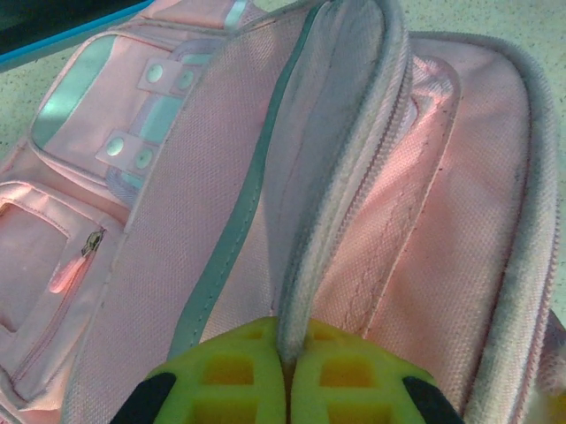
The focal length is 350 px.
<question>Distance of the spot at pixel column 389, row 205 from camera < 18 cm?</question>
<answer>yes</answer>
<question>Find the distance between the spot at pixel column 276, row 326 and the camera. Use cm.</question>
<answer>8.3 cm</answer>
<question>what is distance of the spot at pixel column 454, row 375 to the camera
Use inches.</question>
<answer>3.5 in</answer>
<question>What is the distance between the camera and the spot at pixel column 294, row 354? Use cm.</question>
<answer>7.1 cm</answer>
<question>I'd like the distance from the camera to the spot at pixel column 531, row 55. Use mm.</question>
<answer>350 mm</answer>
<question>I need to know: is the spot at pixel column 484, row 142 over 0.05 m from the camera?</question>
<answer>yes</answer>
